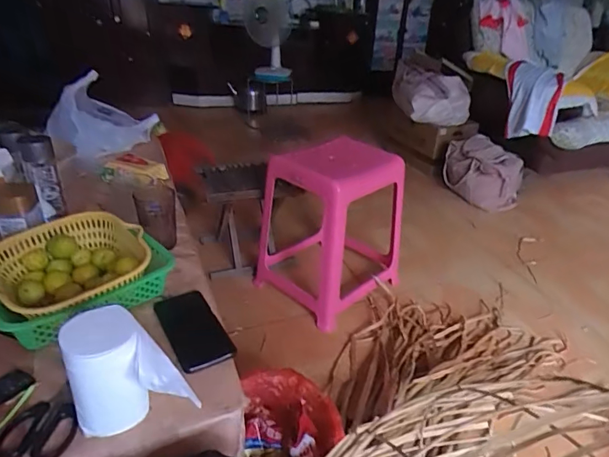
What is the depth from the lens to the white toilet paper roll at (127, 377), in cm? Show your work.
Edges: (95, 308), (134, 427)
Physical size parallel to the image plane ≈ 14.6 cm
Apparent size = √((134 − 95)² + (427 − 308)²) = 125 px
Focal length ≈ 440 px
Distance from the camera = focal length × physical size / apparent size = 440 × 14.6 / 125 = 51.4 cm
